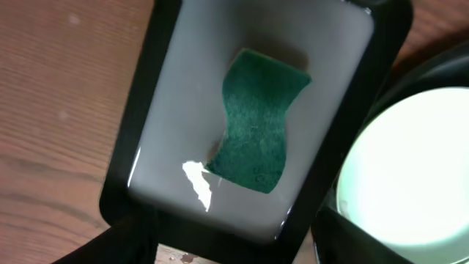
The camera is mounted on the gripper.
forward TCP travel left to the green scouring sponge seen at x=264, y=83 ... 12.4 centimeters
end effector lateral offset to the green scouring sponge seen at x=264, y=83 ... right: 2.4 centimeters
